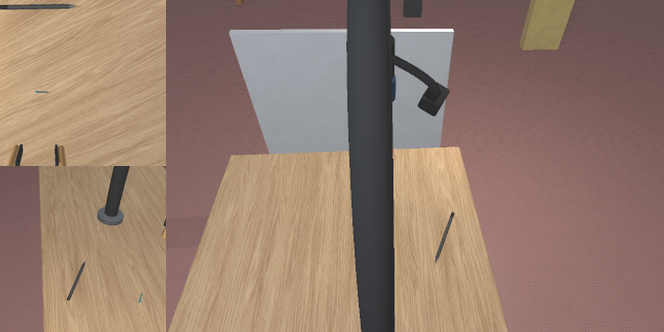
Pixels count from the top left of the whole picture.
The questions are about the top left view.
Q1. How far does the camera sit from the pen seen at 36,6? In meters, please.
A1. 0.308

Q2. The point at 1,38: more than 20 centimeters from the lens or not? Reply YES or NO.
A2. YES

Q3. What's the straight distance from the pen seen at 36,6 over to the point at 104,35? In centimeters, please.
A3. 14.3

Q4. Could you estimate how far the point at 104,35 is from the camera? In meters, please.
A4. 0.360

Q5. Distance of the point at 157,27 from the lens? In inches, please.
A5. 15.0

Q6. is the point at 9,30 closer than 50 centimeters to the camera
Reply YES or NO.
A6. YES

